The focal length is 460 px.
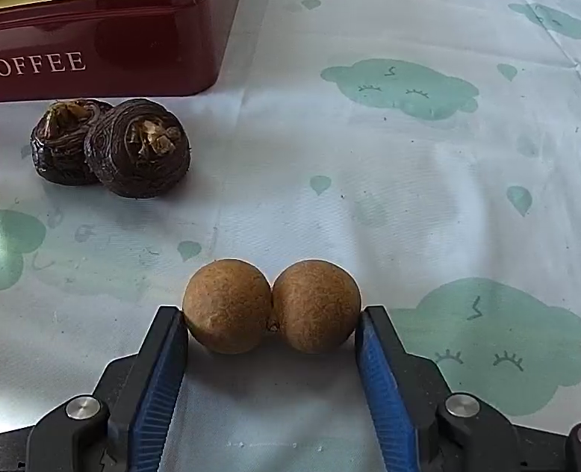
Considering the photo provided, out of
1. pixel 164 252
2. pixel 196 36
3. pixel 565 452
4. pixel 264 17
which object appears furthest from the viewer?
pixel 264 17

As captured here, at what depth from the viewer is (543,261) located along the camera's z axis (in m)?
0.144

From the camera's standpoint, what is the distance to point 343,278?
0.117 m

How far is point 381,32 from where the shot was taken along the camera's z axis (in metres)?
0.226

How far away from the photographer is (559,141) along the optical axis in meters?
0.181

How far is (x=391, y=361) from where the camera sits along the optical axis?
94mm

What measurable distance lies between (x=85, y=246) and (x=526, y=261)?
15.1 cm

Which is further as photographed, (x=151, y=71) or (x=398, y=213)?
(x=151, y=71)

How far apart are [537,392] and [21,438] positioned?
13.3 centimetres

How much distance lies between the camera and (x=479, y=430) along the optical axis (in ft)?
0.235

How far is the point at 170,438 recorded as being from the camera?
0.363ft

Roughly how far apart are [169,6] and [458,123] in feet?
0.420

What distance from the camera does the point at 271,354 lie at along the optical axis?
126mm

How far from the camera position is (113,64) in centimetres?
17.6

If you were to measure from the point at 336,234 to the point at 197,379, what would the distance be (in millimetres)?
64

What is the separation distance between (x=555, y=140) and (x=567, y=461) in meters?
0.159

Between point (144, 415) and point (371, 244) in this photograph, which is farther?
point (371, 244)

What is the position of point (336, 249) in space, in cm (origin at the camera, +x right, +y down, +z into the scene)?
(1.5, 0.4, 14.6)

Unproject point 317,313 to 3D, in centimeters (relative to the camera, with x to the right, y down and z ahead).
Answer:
(0.6, 1.9, 11.1)

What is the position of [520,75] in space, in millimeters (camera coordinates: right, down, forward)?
(121, -81, 209)

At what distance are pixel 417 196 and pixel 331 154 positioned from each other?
0.036m

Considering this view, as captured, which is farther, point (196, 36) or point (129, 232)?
point (196, 36)

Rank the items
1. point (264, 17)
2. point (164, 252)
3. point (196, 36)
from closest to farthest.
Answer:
point (164, 252), point (196, 36), point (264, 17)
